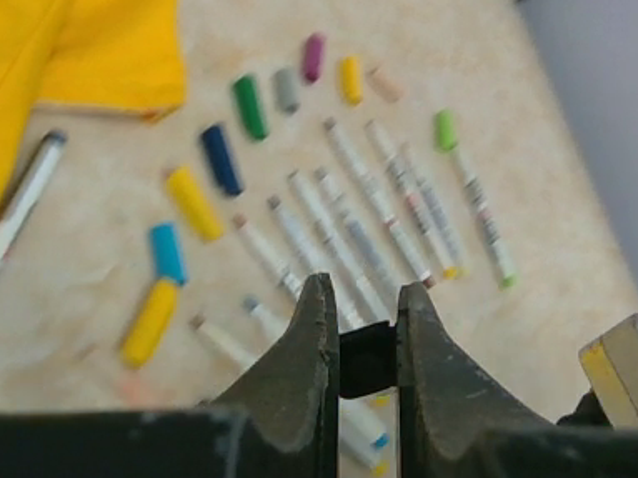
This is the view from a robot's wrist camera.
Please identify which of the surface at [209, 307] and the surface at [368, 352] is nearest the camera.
The surface at [368, 352]
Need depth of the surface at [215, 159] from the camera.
36.0 cm
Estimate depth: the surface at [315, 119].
44.6 cm
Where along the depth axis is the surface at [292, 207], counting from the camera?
39.5 cm
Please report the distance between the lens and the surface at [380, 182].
46.7 cm
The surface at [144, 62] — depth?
32.9 cm
